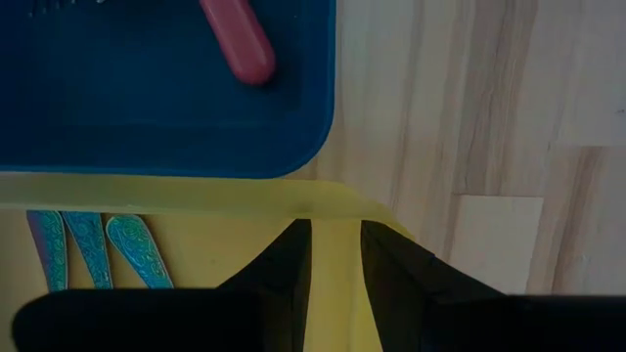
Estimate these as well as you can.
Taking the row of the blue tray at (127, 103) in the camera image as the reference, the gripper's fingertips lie below it.
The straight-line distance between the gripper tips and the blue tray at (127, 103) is 4 in.
